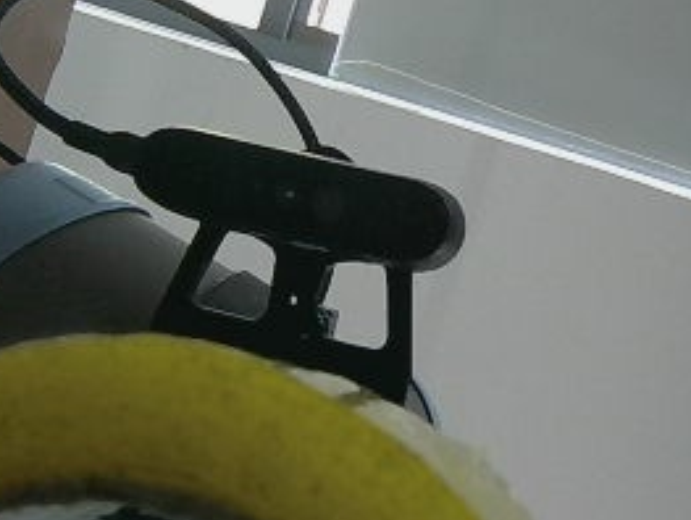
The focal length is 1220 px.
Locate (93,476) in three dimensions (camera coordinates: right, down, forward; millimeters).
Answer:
(-29, 25, 146)

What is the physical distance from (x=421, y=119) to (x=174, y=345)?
2343mm

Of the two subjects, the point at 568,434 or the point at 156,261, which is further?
the point at 568,434

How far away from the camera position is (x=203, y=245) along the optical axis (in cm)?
33.8

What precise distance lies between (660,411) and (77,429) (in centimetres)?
247.1

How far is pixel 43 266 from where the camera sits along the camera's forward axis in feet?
1.446

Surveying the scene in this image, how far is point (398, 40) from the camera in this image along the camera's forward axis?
8.503 feet

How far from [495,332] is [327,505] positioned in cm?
238.4

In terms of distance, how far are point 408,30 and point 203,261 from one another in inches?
90.76

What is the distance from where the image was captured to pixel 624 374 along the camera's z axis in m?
2.499

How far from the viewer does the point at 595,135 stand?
2.587 m

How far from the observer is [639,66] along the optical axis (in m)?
2.565

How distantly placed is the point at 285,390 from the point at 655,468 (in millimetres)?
2493

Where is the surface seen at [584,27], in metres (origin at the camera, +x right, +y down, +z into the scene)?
(0.513, -0.500, 2.563)

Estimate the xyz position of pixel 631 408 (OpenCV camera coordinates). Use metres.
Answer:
(0.590, 0.306, 2.506)

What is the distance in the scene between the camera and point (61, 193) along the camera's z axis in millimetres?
466

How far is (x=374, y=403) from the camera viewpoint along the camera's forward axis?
0.154 m

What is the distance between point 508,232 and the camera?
2481mm
